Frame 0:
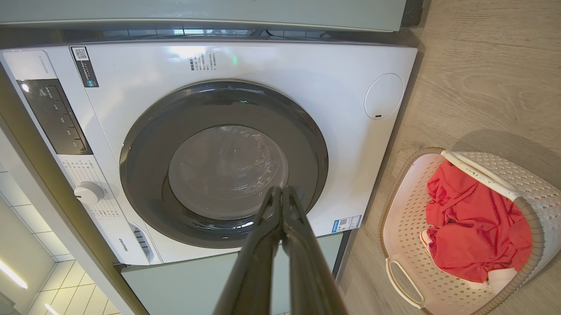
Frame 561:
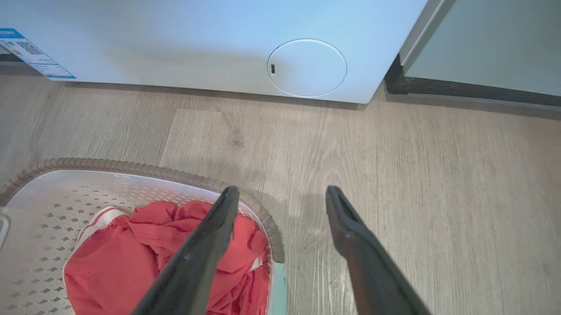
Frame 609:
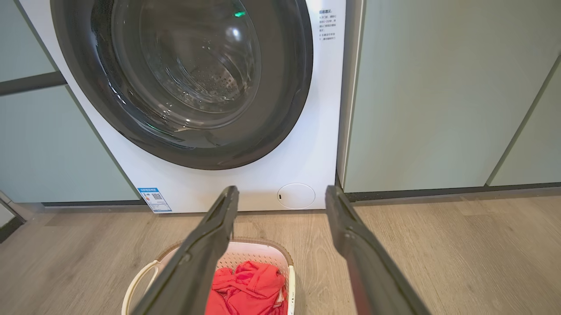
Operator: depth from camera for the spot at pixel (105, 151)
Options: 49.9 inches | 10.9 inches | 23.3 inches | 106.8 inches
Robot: 23.3 inches
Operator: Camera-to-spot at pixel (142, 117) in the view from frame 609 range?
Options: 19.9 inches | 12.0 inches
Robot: 19.9 inches
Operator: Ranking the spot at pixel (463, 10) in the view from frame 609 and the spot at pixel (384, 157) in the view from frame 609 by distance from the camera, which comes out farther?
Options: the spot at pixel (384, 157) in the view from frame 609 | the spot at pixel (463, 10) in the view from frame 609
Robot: the spot at pixel (384, 157) in the view from frame 609
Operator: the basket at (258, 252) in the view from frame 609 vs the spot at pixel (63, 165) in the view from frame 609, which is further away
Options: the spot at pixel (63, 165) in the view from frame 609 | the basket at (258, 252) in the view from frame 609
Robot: the spot at pixel (63, 165) in the view from frame 609
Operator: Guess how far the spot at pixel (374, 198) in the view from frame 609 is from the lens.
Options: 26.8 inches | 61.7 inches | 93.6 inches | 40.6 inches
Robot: 26.8 inches
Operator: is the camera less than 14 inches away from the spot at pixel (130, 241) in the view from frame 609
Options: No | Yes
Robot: No
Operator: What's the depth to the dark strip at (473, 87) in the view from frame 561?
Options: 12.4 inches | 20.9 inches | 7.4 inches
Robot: 12.4 inches
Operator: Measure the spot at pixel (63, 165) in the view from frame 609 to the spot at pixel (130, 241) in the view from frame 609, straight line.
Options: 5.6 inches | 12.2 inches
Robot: 12.2 inches
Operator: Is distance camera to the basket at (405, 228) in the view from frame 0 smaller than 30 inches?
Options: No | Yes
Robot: Yes
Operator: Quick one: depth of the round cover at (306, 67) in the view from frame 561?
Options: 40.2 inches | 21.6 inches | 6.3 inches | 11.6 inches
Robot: 11.6 inches
